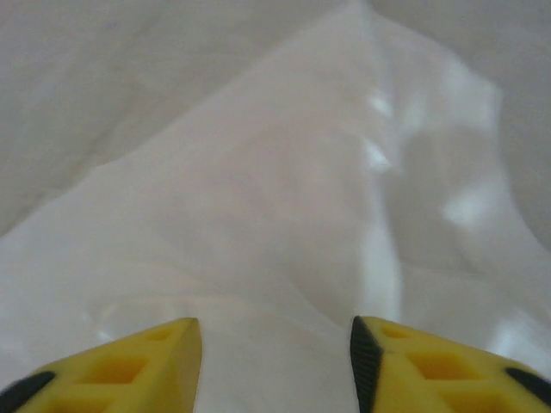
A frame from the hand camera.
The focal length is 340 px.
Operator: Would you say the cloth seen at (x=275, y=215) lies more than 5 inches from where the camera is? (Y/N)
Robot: Y
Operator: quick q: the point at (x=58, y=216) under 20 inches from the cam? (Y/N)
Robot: Y
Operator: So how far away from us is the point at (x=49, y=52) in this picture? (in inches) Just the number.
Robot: 9.7
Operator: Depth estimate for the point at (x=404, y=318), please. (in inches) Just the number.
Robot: 6.5
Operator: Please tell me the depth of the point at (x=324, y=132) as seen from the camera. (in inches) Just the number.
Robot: 7.3
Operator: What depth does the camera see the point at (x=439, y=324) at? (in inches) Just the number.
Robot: 6.4
